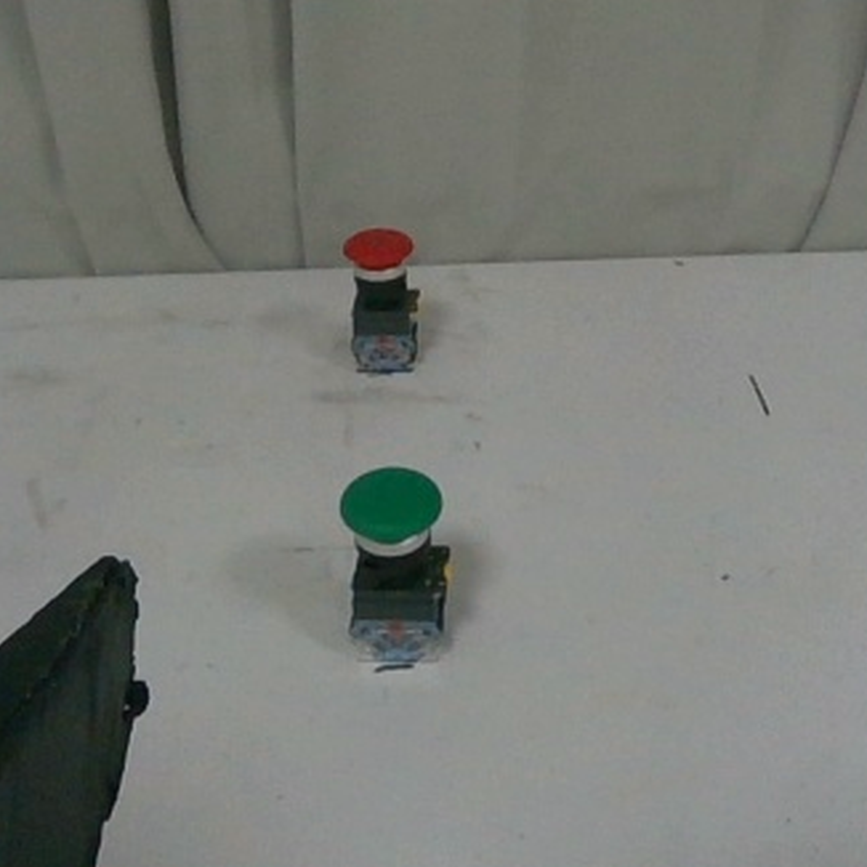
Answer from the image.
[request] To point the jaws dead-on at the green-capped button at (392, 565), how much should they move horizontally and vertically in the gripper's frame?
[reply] 2.7 centimeters to the left and 20.5 centimeters down
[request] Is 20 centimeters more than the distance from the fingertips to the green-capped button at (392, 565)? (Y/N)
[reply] N
